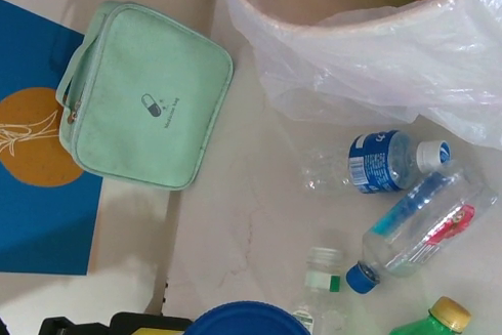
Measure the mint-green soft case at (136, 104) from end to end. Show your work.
Actual span ≈ 25.2 cm
Endpoints: (110, 177), (168, 18)
Apparent span = √((168 - 110)² + (177 - 18)²) = 169 px
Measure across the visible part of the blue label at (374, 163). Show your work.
Actual span ≈ 6.0 cm
Endpoints: (373, 133), (375, 191)
Apparent span = √((375 - 373)² + (191 - 133)²) = 58 px
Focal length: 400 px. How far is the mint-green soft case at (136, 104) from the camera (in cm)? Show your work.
Depth = focal length · actual span / apparent span = 400 · 25.2 / 169 = 59.6 cm
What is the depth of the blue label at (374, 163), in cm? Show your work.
Depth = focal length · actual span / apparent span = 400 · 6.0 / 58 = 41.4 cm
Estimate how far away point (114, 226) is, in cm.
75.2
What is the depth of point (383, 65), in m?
0.17
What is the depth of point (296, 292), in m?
0.53
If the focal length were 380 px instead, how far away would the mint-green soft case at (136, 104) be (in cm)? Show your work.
Depth = focal length · actual span / apparent span = 380 · 25.2 / 169 = 56.7 cm
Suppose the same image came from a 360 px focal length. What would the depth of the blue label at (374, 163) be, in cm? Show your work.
Depth = focal length · actual span / apparent span = 360 · 6.0 / 58 = 37.2 cm
